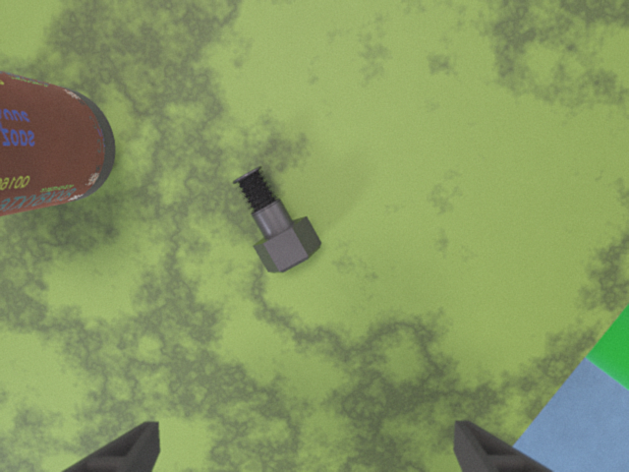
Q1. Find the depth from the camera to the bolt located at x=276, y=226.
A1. 264 mm

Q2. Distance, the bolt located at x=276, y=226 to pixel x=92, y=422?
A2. 184 mm

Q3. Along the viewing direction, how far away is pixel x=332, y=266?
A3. 294 mm

